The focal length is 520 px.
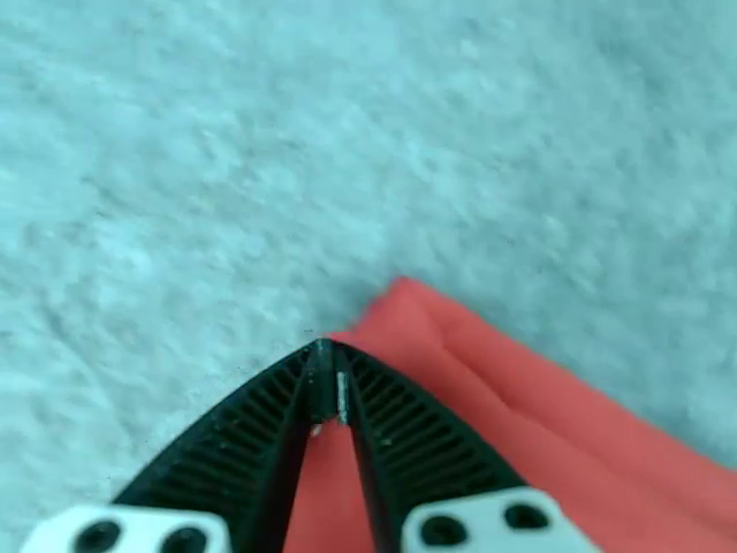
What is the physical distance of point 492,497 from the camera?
0.257 feet

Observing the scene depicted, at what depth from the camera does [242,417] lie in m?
0.099

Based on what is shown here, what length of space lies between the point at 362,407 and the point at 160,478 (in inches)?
1.47

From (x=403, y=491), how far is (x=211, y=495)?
30mm

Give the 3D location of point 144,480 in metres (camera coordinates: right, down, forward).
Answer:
(-0.034, 0.034, 0.085)

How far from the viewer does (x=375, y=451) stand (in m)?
0.091

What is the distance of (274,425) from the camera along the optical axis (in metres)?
0.098

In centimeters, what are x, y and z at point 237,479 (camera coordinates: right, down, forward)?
(-1.9, 3.4, 8.6)

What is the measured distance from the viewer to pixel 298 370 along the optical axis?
11.8cm

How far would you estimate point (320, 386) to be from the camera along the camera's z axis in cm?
11.7

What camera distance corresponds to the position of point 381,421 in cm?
9.7

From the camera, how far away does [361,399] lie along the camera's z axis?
10.4 cm

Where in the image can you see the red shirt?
(507, 427)
